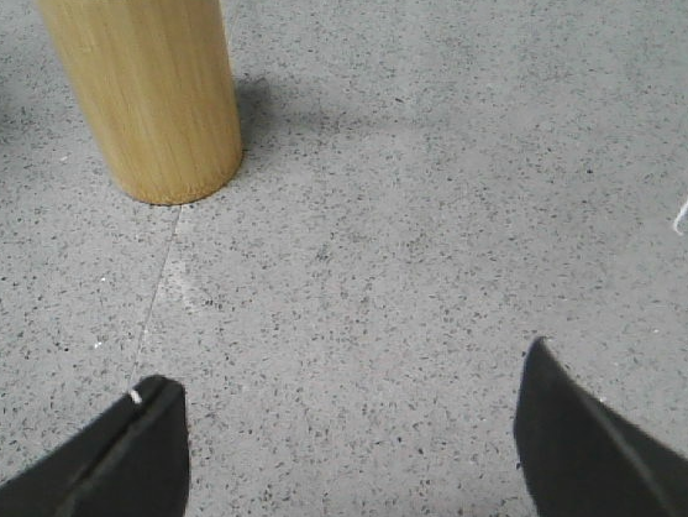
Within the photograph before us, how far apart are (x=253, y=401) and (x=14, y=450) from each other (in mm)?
105

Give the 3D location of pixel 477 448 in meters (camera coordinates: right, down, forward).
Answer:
(0.058, 0.083, 0.270)

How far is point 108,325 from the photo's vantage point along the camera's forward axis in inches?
11.96

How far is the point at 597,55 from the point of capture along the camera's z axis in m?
0.427

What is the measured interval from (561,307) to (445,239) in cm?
6.9

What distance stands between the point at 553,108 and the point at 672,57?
105 millimetres

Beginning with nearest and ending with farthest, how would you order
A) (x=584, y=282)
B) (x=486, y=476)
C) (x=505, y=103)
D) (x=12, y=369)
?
(x=486, y=476) → (x=12, y=369) → (x=584, y=282) → (x=505, y=103)

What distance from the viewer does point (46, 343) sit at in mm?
298

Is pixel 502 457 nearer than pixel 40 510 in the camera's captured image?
No

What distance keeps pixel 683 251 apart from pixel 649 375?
8.1cm

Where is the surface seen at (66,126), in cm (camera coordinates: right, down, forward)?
(-17.7, -8.4, 38.5)

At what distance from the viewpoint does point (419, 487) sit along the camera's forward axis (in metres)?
0.260

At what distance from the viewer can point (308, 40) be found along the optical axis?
43.7 centimetres

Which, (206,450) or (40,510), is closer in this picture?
(40,510)

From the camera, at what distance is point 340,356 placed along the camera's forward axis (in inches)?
11.58

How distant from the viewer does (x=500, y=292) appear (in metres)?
0.315

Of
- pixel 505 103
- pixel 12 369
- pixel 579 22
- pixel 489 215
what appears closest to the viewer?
pixel 12 369

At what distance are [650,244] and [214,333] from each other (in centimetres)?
23.6

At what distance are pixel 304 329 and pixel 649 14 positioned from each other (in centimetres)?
36.0

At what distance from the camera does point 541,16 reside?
0.453 meters

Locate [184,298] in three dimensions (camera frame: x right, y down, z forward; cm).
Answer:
(-8.2, 2.1, 31.3)

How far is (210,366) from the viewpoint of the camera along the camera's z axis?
0.956ft

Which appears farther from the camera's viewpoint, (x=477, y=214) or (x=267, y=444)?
(x=477, y=214)
